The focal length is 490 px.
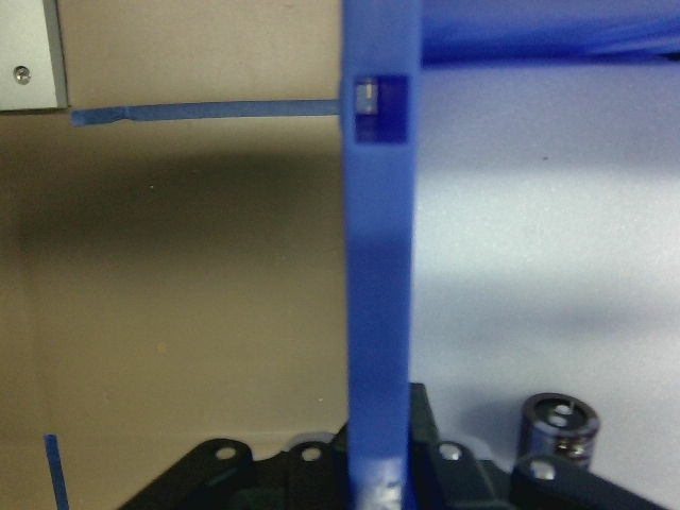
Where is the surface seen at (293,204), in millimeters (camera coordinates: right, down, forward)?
(-34, -34, 331)

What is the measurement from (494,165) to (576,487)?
252 mm

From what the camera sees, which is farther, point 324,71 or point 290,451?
point 324,71

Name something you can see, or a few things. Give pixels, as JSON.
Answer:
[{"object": "blue wall", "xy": [377, 266]}, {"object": "cylinder", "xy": [560, 424]}]

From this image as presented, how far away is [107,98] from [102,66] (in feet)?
0.064

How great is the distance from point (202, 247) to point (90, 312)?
0.096m

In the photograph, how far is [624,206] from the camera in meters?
0.327

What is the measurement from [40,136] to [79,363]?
0.531ft

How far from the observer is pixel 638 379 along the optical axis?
35.4 centimetres

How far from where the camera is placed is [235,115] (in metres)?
0.318

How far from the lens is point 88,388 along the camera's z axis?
0.363 meters

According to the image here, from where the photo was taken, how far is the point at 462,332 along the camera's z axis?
348mm

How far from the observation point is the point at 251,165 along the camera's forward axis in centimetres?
32.5

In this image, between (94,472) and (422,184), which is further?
(94,472)

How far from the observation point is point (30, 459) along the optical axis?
0.377m

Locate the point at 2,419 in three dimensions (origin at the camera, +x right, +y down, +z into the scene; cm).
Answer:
(-25.9, 12.4, 37.0)

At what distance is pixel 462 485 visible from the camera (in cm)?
9.6

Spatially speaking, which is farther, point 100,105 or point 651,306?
point 651,306
